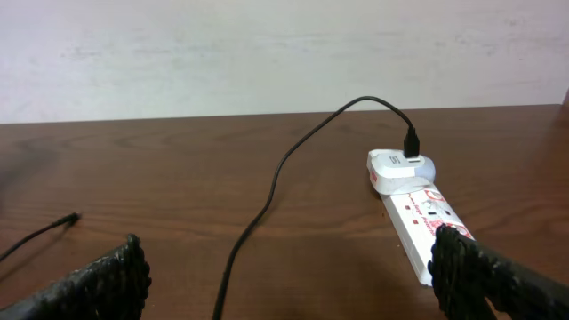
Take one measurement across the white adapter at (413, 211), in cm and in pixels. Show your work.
Real size ≈ 6.3 cm
Edge pixels: (393, 222), (442, 197)
Size in pixels = √((442 - 393)² + (222 - 197)²) = 55 px
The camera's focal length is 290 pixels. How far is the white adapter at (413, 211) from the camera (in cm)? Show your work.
Distance = focal length × real size / size in pixels = 290 × 6.3 / 55 = 33.2 cm
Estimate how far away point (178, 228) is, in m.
0.340
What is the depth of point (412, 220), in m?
0.296
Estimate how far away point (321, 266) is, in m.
0.286
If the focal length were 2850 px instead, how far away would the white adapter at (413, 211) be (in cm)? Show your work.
Distance = focal length × real size / size in pixels = 2850 × 6.3 / 55 = 326.5 cm
